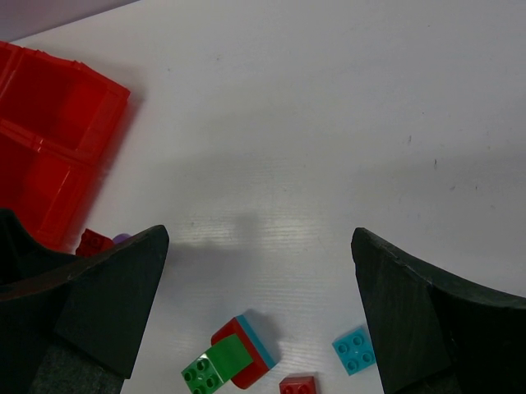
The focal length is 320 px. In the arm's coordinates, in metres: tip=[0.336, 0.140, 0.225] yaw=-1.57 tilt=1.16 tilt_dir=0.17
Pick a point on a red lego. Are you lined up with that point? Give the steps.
Red lego: at (94, 242)
Going straight down, the gripper lands at: (339, 260)
Error right in the image ≈ -0.234 m
Error up in the image ≈ 0.017 m
Image right, in the arm's axes = (cos(yaw), sin(yaw)) = (cos(-1.57), sin(-1.57)) = (0.001, -1.000)
Image up, in the arm's axes = (-sin(yaw), cos(yaw)) = (1.000, 0.001)
Move = error right × image right + error up × image up = -0.234 × (0.001, -1.000) + 0.017 × (1.000, 0.001) = (0.017, 0.234) m
Target = tip + move = (0.336, 0.140) + (0.017, 0.234) = (0.353, 0.374) m
Length of the move = √(0.017² + 0.234²) = 0.235 m
Lined up (within 0.02 m)? 0.235 ≥ 0.02, so no
